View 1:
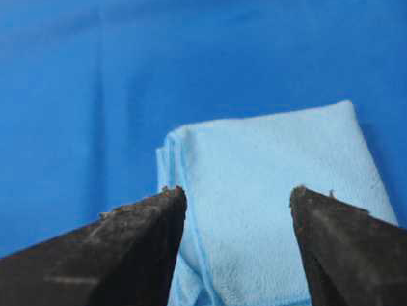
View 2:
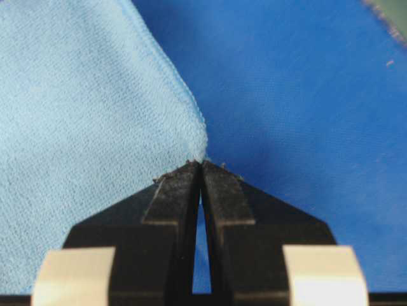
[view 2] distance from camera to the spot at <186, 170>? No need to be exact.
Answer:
14 centimeters.
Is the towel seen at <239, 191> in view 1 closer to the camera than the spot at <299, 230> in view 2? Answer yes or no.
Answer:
No.
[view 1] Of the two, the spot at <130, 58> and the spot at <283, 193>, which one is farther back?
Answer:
The spot at <130, 58>.
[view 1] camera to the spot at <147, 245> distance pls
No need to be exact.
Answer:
12 centimeters.
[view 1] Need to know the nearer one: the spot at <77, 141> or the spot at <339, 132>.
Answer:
The spot at <339, 132>.
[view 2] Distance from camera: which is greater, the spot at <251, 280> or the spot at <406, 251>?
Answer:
The spot at <406, 251>.
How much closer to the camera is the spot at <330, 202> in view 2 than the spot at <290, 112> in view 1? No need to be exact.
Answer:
27 centimeters.
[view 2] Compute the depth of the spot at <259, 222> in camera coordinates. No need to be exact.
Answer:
9 centimeters.
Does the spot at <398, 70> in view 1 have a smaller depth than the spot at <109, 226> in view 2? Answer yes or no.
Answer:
No.
